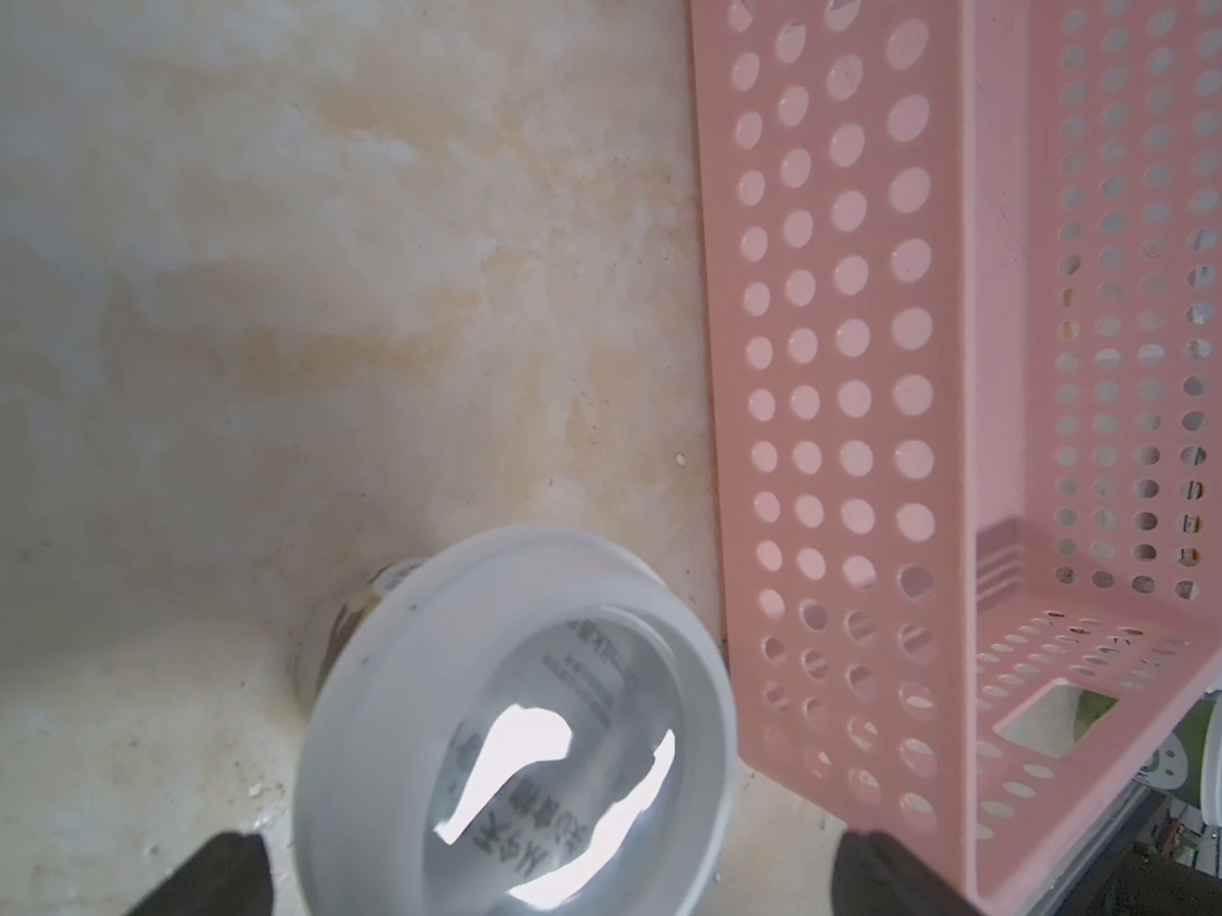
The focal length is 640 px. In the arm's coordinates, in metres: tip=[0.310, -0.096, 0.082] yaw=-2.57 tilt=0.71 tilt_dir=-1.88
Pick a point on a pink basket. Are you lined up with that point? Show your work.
Pink basket: pixel (905, 541)
Going straight down, the gripper lands at: (518, 834)
Error right in the image ≈ 0.113 m
Error up in the image ≈ 0.035 m
Image right, in the arm's axes = (cos(yaw), sin(yaw)) = (cos(-2.57), sin(-2.57)) = (-0.841, -0.541)
Image up, in the arm's axes = (-sin(yaw), cos(yaw)) = (0.541, -0.841)
Move = error right * image right + error up * image up = 0.113 * (-0.841, -0.541) + 0.035 * (0.541, -0.841) = (-0.076, -0.091) m
New position = tip + move = (0.310, -0.096) + (-0.076, -0.091) = (0.234, -0.187) m
Length of the move = sqrt((-0.076)^2 + (-0.091)^2) = 0.119 m
Lined up (within 0.02 m)? 0.119 >= 0.02, so no
